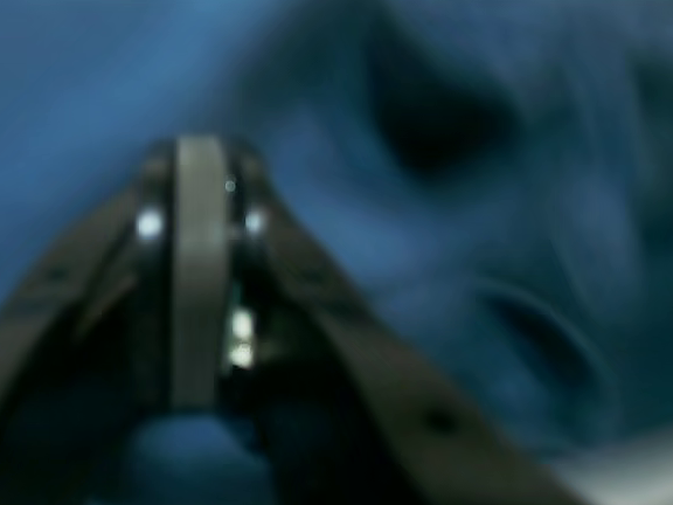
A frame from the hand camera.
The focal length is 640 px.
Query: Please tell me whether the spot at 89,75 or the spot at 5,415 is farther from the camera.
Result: the spot at 89,75
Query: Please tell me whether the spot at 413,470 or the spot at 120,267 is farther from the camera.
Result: the spot at 120,267
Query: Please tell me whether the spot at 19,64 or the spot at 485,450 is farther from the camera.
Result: the spot at 19,64
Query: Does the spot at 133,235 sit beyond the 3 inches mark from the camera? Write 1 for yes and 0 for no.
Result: 1
